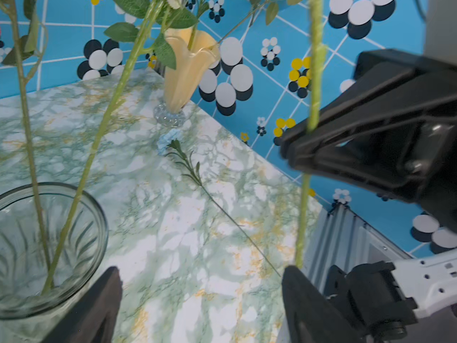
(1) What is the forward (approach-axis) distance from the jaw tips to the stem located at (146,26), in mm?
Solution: 160 mm from the fingertips.
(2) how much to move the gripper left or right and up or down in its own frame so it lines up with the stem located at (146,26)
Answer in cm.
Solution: Move 4.3 cm to the left and 7.8 cm up.
